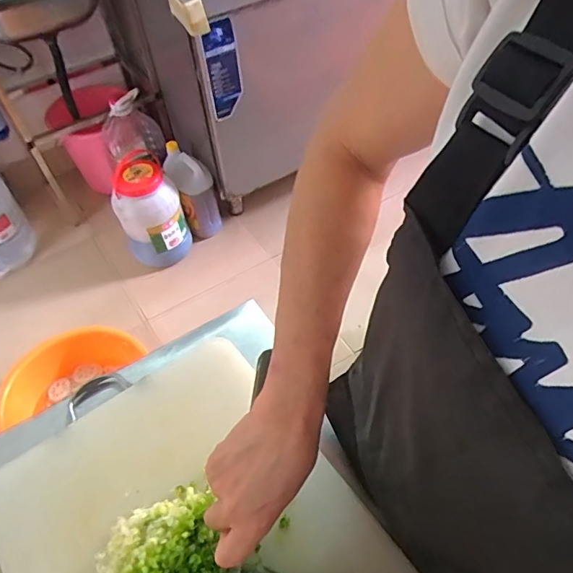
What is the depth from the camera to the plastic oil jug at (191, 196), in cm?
168.5
